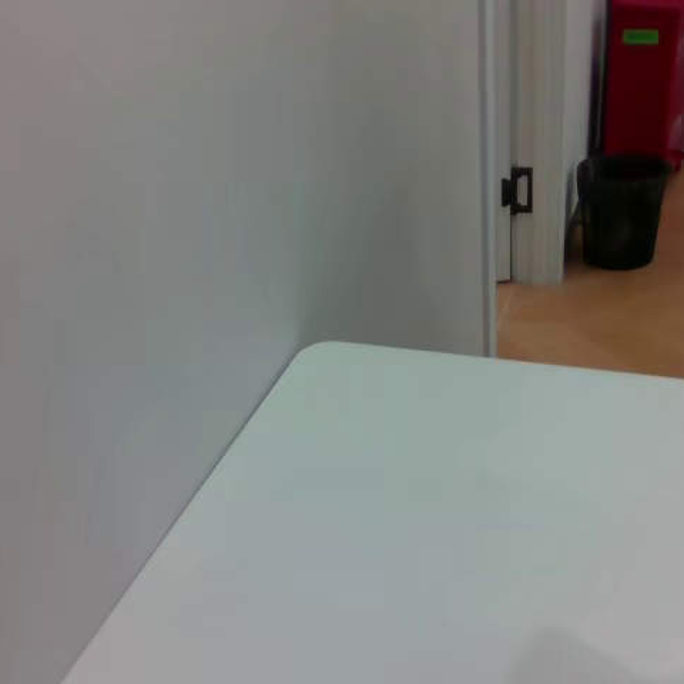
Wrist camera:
the black bin tip-to-tip length	0.34 m
